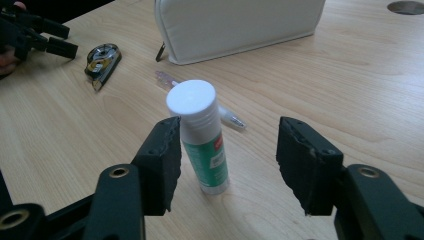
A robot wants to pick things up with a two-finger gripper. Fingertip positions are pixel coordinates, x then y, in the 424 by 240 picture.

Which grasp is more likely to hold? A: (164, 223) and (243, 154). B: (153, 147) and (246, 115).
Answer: B

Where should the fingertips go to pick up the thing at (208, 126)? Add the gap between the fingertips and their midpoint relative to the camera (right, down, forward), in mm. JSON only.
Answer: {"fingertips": [[165, 147], [236, 119]], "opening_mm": 49, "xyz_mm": [-6, 9, 141]}

